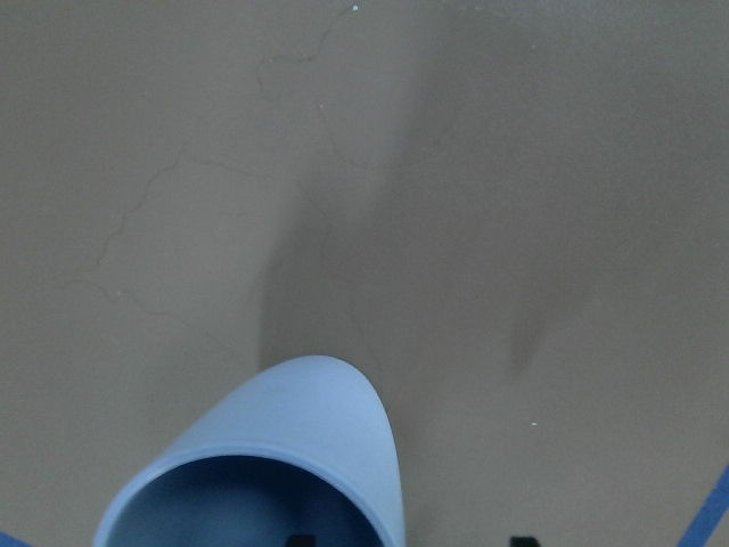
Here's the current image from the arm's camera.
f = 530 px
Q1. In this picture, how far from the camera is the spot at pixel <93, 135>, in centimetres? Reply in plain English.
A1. Seen from the camera, the spot at pixel <93, 135> lies at a depth of 22.2 centimetres.

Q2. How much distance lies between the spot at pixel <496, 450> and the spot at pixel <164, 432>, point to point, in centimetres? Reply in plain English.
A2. The actual distance between the spot at pixel <496, 450> and the spot at pixel <164, 432> is close to 15.0 centimetres.

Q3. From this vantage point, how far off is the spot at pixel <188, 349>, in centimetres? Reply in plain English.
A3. Seen from the camera, the spot at pixel <188, 349> lies at a depth of 23.4 centimetres.

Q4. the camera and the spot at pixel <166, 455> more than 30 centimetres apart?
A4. no

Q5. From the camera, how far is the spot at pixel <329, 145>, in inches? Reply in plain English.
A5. In this image, the depth of the spot at pixel <329, 145> is roughly 8.5 inches.

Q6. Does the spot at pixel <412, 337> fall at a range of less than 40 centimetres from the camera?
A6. yes

